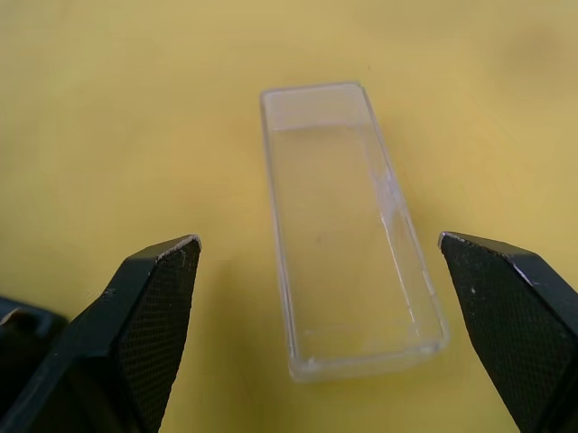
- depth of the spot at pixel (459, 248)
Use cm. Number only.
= 9.2
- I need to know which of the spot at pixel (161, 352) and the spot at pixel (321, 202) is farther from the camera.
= spot at pixel (321, 202)
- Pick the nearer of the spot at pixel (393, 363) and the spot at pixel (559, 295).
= spot at pixel (559, 295)
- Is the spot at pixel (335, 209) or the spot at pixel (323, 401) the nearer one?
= spot at pixel (323, 401)
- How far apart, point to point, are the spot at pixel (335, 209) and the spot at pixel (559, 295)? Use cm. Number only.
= 7.1
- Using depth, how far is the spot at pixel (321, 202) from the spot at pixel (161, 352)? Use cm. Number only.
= 7.3
